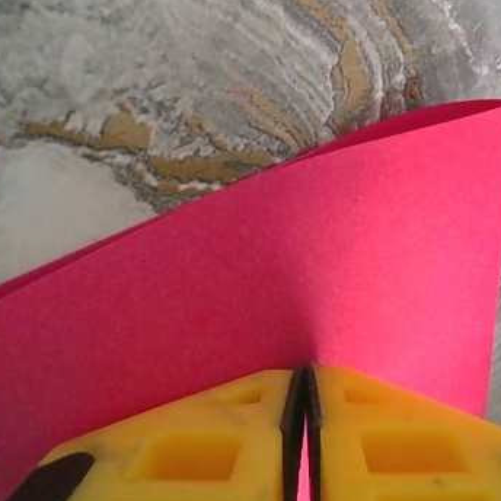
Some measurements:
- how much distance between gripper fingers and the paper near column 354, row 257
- 26 millimetres
